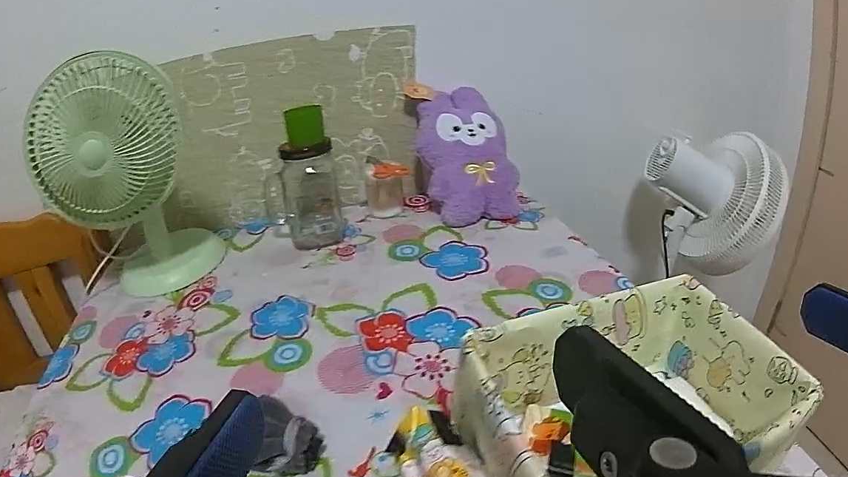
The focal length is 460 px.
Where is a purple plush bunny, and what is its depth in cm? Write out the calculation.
Pixel: (469, 160)
Opposite edges: (419, 163), (507, 152)
Apparent size = sqrt((507 - 419)**2 + (163 - 152)**2) = 89 px
Real size ~ 12.9 cm
Distance from the camera = focal length * real size / apparent size = 460 * 12.9 / 89 = 66.7 cm
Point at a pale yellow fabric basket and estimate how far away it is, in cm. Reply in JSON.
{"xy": [725, 339], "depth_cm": 28.0}
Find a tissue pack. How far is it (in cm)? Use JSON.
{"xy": [437, 469], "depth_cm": 25.0}
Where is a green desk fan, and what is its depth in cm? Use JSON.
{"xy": [112, 160], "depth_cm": 38.1}
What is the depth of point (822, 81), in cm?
80.1
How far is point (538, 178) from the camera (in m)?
0.813
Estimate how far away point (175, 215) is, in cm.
64.0
